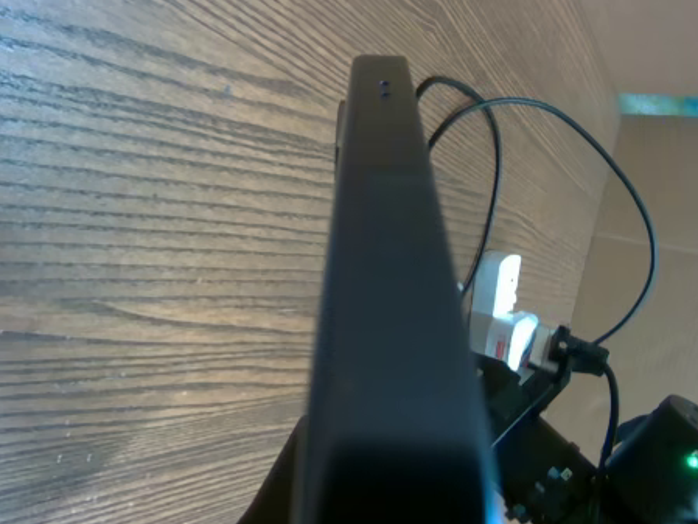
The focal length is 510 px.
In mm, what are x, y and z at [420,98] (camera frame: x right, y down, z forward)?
(50, -114, 354)

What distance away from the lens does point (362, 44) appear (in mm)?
296

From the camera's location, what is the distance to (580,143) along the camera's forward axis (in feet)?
2.315

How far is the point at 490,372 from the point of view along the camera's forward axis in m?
0.359

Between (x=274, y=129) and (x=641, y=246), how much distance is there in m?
0.790

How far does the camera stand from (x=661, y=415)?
0.292 metres

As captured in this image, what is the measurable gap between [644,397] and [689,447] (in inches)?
24.61

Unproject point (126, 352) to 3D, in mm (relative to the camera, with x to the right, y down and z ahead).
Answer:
(-95, 39, 213)

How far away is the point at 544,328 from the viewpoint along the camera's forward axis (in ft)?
1.671

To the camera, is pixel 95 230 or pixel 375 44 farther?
pixel 375 44

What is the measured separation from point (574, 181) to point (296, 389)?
574mm

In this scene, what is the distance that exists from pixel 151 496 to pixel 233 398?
60 mm

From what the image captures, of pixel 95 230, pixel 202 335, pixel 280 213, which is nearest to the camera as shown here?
pixel 95 230

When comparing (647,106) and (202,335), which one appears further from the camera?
(647,106)

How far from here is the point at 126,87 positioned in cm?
19.1

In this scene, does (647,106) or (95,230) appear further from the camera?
(647,106)

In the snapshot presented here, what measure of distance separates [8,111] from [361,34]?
0.195 meters

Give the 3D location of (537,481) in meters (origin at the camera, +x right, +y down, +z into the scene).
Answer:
(0.118, 0.138, 0.318)

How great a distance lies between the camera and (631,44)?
654 mm

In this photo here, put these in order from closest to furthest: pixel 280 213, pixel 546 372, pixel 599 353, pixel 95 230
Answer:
pixel 95 230 < pixel 280 213 < pixel 546 372 < pixel 599 353

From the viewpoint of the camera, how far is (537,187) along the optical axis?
1.957 feet

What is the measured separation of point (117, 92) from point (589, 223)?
0.821 meters

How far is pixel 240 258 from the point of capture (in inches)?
9.99
